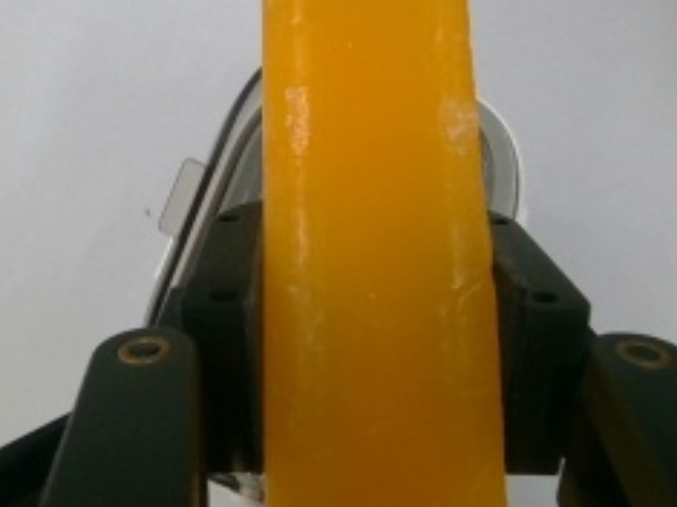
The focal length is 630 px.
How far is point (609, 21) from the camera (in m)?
0.242
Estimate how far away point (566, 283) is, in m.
0.086
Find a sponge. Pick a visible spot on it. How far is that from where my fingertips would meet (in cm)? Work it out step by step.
Where the fingertips would meet: pixel (344, 244), depth: about 10.8 cm
Sponge: pixel (375, 283), depth: about 8.5 cm
Forward = object depth - fingertip depth = 8.5 - 10.8 = -2.3 cm
Right of the fingertips: about 0.3 cm
Down from the fingertips: about 0.6 cm
Total distance = sqrt(forward^2 + right^2 + down^2) = sqrt((-2.3)^2 + 0.3^2 + 0.6^2) = 2.4 cm
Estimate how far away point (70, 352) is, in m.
0.209
